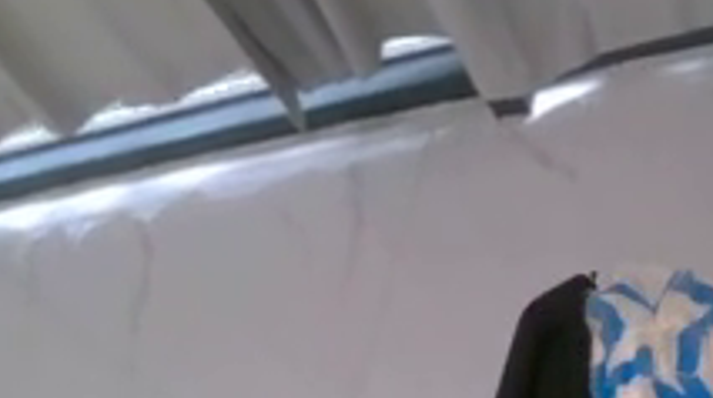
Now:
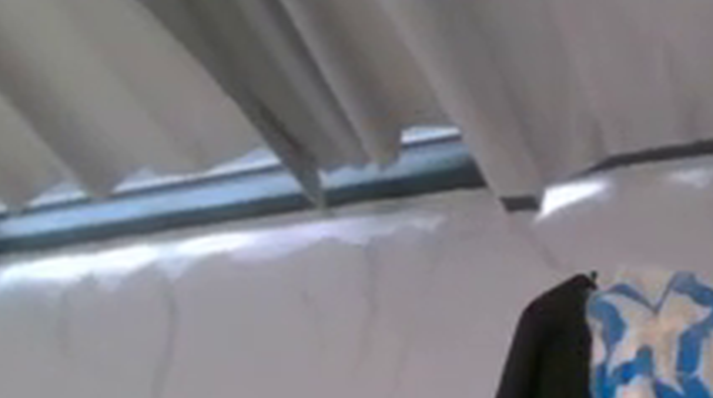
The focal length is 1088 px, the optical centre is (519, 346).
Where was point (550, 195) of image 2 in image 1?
[540, 98]
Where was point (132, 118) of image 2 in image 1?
[100, 46]
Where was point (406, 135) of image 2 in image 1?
[391, 45]
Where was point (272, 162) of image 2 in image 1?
[251, 83]
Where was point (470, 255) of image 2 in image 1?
[459, 165]
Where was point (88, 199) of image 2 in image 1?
[57, 140]
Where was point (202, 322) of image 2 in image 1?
[180, 254]
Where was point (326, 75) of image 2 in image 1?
out of view
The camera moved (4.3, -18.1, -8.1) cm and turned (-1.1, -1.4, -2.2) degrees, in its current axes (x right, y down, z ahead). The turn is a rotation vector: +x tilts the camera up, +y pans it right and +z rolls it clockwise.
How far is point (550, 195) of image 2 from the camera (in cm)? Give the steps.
Same point in image 1: (540, 98)
Lens distortion: small
Without the rotation = (540, 98) rotated by (1.1, 1.4, 2.2) degrees = (577, 77)
Parallax in y = 77 - 195 = -118 px
Pixels from centre = 77 - 346 = -269 px
Depth = (focal length · move down - pixels from centre · move ahead) / parallax = (1088 · (-18.1) - (-269) · (-8.1)) / (-118) = (-19692.8 - 2178.9) / (-118) = -21871.7 / (-118) = 185.4 cm
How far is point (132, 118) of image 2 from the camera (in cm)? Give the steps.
Same point in image 1: (100, 46)
Lens distortion: small
Without the rotation = (100, 46) rotated by (1.1, 1.4, 2.2) degrees = (140, 11)
Parallax in y = 11 - 118 = -107 px
Pixels from centre = 11 - 346 = -335 px
Depth = (focal length · move down - pixels from centre · move ahead) / parallax = (1088 · (-18.1) - (-335) · (-8.1)) / (-107) = (-19692.8 - 2713.5) / (-107) = -22406.3 / (-107) = 209.4 cm
